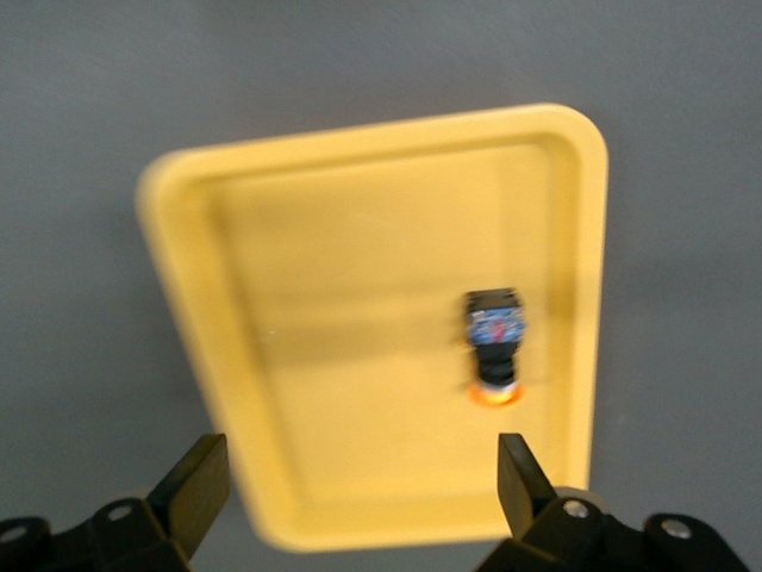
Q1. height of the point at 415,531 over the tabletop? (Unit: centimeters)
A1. 2.5

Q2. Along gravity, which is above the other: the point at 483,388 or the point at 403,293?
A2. point at 483,388

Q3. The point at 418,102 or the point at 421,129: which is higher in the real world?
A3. point at 421,129

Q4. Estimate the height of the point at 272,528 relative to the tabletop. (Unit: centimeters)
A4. 2.7

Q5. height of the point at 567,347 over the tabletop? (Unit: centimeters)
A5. 1.7

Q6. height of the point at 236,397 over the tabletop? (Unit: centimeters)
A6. 1.9

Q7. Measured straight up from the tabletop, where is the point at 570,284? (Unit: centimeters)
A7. 1.7

